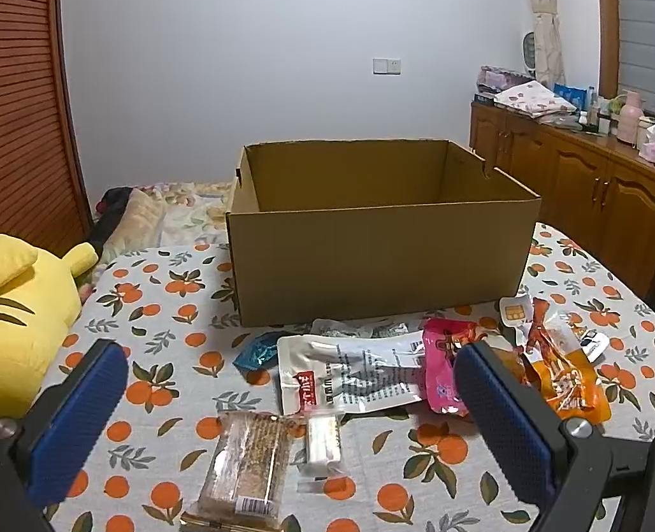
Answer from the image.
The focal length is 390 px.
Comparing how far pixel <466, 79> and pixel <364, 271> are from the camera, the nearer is pixel <364, 271>.
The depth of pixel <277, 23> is 1.81 meters.
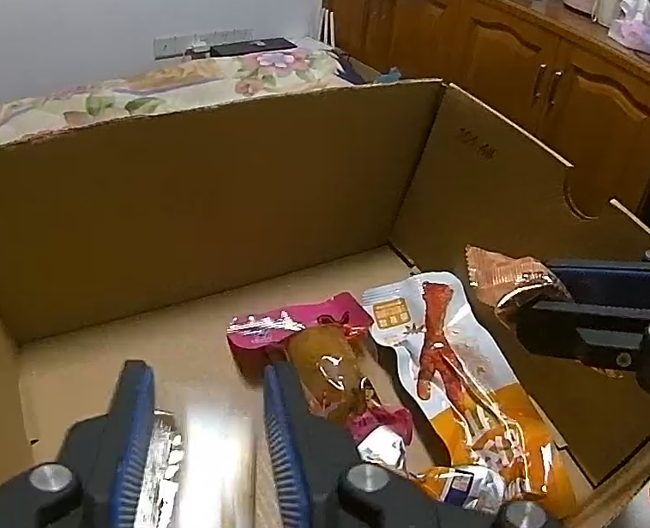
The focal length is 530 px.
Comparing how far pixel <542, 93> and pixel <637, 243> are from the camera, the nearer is pixel <637, 243>.
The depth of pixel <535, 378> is 0.29 meters.
